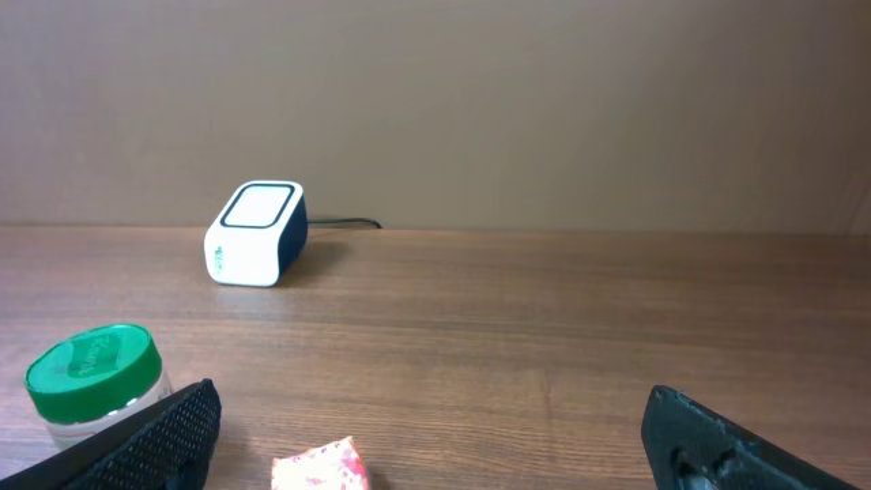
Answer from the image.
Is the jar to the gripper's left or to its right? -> left
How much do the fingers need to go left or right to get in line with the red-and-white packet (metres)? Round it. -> left by 0.06 metres
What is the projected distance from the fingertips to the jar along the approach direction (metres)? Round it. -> approximately 0.12 metres
